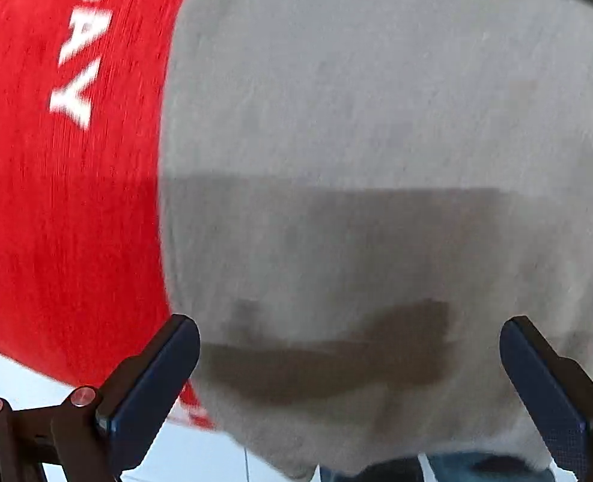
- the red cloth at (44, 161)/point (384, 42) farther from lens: The red cloth at (44, 161)
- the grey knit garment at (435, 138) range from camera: 5.8 inches
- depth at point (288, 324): 6.1 inches
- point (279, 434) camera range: 6.5 inches
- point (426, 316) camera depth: 6.1 inches
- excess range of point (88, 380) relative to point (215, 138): 2.1 inches
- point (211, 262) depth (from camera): 6.1 inches
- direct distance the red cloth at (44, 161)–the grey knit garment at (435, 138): 8.1 inches
